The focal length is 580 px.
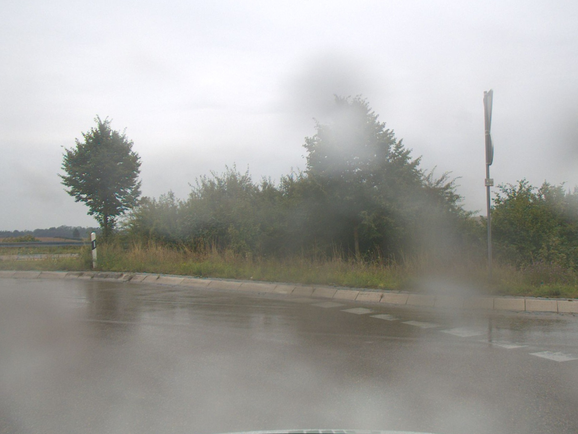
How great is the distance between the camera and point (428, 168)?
896 inches

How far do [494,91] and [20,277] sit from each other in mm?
14080

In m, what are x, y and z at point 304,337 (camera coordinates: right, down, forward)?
(0.20, 1.48, 7.57)

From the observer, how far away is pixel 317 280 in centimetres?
1255

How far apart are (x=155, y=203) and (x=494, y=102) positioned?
1584 centimetres

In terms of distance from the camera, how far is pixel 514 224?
725 inches

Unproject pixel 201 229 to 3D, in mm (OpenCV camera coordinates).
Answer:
(-3258, 451, 21832)

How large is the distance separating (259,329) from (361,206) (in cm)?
1116

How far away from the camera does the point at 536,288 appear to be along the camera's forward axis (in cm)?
1083

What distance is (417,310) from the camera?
11588mm

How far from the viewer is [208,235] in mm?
22003

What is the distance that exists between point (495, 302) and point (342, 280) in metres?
3.44

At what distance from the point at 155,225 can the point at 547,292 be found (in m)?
16.2

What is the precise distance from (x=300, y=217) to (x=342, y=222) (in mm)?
1794

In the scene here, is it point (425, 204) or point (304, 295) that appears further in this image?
point (425, 204)

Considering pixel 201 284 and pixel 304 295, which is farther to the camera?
pixel 201 284

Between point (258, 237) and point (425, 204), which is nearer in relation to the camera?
point (258, 237)

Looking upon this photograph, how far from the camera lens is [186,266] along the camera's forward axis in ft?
55.0

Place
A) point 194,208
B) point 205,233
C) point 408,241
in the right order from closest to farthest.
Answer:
point 408,241
point 205,233
point 194,208

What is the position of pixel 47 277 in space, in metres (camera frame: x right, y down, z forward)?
(-6.98, 1.66, 17.06)

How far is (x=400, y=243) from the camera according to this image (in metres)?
20.0

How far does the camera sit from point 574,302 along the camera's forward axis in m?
9.61

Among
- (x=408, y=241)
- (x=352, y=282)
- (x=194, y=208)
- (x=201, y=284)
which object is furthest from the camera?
(x=194, y=208)
